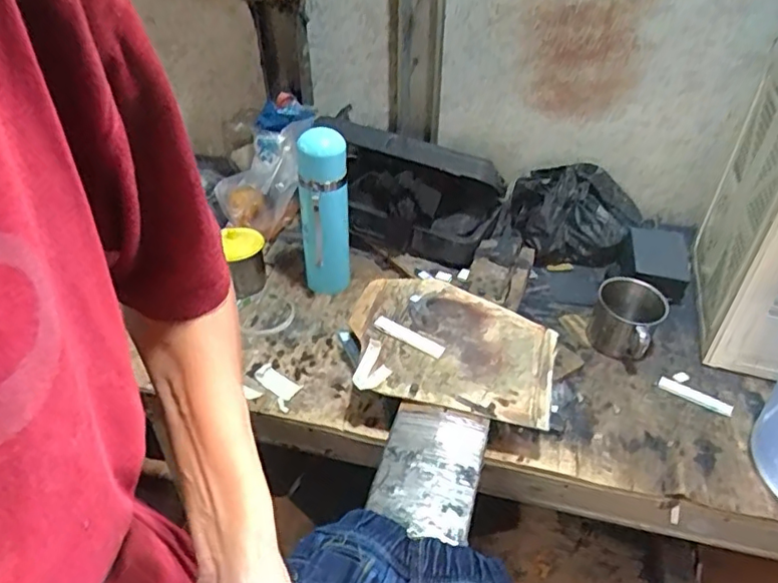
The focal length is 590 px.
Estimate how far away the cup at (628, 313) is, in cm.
76.0
